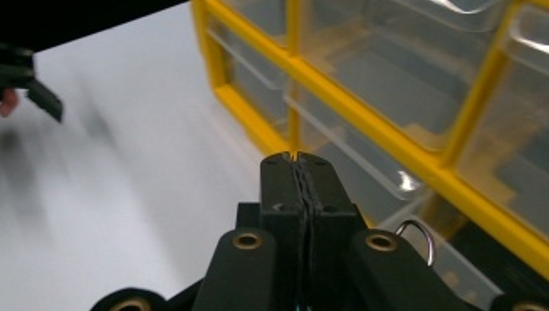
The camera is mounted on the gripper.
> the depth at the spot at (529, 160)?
The camera is 14.3 cm from the spot at (529, 160).
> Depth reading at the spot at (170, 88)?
Approximately 42.5 cm.
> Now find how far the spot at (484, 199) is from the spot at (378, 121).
Around 6.4 cm, point to point.
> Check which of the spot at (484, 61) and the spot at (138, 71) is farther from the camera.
The spot at (138, 71) is the more distant one.
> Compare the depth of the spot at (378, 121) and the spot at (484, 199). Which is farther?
The spot at (378, 121) lies farther out.
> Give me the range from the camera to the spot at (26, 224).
I'd estimate 30.4 cm.
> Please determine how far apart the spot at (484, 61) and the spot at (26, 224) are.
approx 35.0 cm
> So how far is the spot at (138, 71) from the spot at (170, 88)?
It comes to 5.9 cm.
